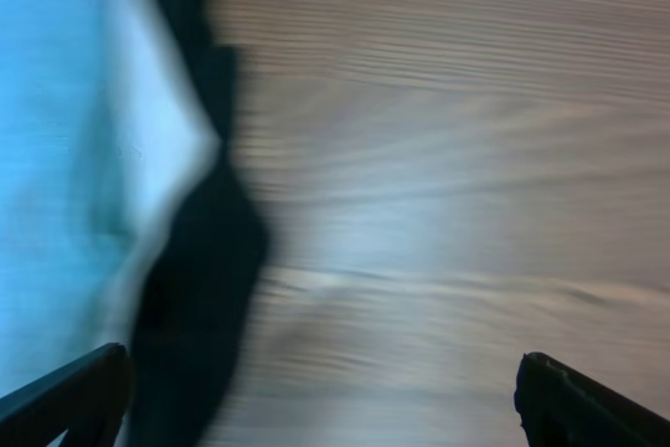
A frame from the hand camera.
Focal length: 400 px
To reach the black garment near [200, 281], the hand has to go left.
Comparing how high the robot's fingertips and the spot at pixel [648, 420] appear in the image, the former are higher.
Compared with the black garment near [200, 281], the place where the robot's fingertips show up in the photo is lower.
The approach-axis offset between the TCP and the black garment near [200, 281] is 13 centimetres.
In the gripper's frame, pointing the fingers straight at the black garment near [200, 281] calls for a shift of 7 centimetres left and 6 centimetres down.
